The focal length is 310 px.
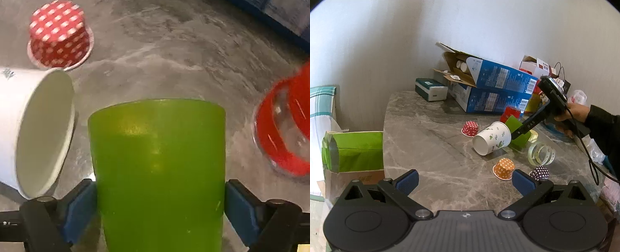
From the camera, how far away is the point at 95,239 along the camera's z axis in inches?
6.72

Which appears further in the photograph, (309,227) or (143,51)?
(143,51)

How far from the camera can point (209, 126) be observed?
12.1 cm

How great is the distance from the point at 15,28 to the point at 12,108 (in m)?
0.121

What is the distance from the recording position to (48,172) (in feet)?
0.545

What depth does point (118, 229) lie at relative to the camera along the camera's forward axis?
12.2cm

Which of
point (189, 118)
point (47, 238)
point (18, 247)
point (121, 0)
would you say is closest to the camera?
point (47, 238)

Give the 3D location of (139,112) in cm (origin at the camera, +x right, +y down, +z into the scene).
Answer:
(-0.6, -0.5, 11.5)

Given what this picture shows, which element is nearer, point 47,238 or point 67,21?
point 47,238

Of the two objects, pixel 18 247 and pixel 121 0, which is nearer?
pixel 18 247

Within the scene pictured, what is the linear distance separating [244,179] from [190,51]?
10.2 centimetres

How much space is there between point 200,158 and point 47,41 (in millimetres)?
124

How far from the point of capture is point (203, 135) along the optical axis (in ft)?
0.391

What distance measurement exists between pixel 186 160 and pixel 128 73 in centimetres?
11.4

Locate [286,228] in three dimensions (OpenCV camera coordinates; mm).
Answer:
(36, 28, 77)

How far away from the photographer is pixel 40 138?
14.7cm

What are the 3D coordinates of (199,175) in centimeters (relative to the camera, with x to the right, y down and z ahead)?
(1.7, 1.9, 11.8)

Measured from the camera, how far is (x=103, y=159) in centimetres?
12.3

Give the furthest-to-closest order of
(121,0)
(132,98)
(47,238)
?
1. (121,0)
2. (132,98)
3. (47,238)

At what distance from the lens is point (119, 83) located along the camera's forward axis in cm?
21.0

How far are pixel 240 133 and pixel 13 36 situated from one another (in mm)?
180

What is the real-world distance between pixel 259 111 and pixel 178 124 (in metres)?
0.107

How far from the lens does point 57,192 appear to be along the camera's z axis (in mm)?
177
